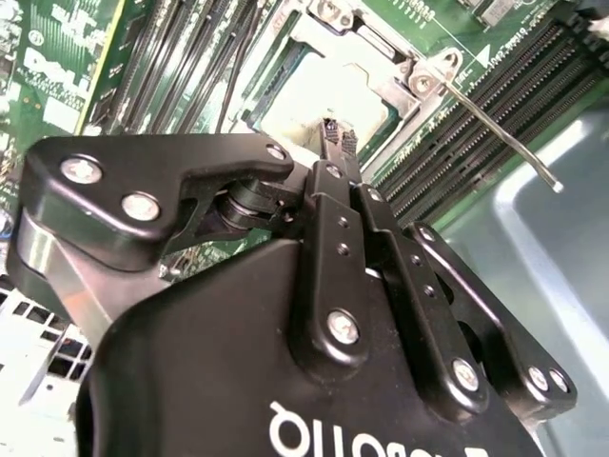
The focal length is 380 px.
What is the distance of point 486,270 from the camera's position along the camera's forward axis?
168 mm

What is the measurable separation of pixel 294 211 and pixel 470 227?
0.107 metres

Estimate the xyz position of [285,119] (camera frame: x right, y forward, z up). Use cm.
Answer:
(-0.7, 15.8, 4.5)

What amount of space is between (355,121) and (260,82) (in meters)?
0.042

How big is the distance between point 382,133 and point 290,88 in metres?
0.045

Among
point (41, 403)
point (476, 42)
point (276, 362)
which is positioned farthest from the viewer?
point (41, 403)

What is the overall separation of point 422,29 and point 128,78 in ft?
0.382

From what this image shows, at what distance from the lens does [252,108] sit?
15.8cm

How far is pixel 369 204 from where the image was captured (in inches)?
4.93

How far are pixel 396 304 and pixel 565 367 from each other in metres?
0.077

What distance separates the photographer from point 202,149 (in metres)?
0.099

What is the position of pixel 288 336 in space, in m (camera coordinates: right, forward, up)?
(-0.003, 0.071, -0.020)

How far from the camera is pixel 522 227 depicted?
6.53 inches

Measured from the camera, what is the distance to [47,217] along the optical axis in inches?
2.76

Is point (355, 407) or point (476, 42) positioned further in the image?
point (476, 42)

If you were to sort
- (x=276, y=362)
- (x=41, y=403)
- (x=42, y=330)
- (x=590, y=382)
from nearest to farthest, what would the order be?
(x=276, y=362)
(x=590, y=382)
(x=41, y=403)
(x=42, y=330)

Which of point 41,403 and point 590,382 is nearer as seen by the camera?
point 590,382

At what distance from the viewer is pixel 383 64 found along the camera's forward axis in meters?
0.145

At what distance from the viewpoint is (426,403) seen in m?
0.072

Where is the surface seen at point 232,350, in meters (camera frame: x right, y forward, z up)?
(-0.012, 0.063, -0.021)

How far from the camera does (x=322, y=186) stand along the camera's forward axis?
0.386 feet

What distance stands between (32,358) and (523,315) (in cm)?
25.8
